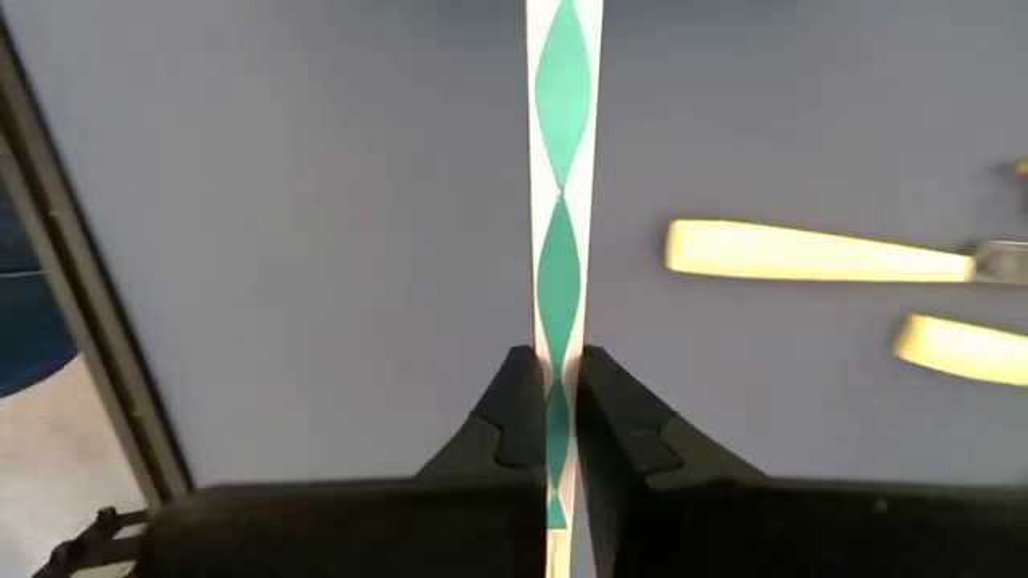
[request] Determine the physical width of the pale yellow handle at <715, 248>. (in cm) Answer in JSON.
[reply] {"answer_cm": 1.7}
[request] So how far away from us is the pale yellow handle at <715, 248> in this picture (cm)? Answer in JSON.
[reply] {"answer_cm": 19.1}
